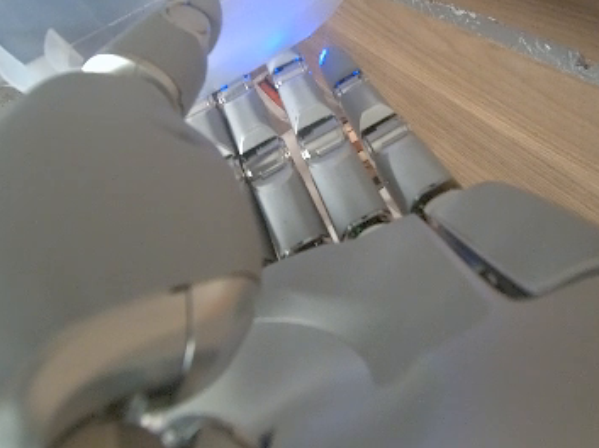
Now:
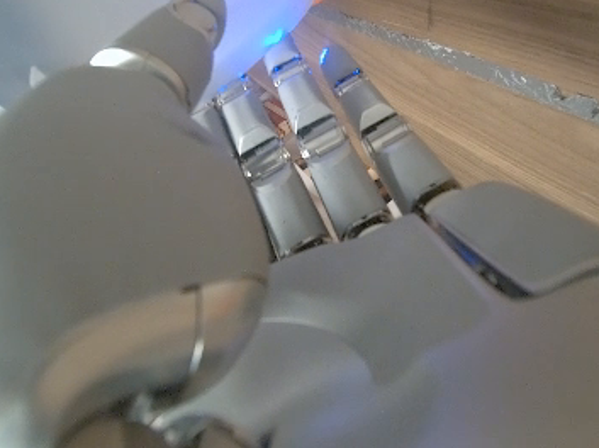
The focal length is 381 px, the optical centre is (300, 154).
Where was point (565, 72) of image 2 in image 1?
[591, 39]
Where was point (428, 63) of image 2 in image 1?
[450, 29]
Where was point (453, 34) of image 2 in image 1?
out of view
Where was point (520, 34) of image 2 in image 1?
out of view
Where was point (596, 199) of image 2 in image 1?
out of view
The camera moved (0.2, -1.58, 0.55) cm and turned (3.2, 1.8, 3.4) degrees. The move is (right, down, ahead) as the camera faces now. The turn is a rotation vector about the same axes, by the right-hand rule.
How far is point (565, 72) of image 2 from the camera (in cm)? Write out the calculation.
Same point in image 1: (591, 39)
Lens distortion: small, but non-square pixels can throw off triangulation
Estimated depth: about 24.9 cm
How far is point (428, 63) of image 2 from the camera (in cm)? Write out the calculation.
Same point in image 1: (450, 29)
Lens distortion: small, but non-square pixels can throw off triangulation
Estimated depth: about 35.5 cm
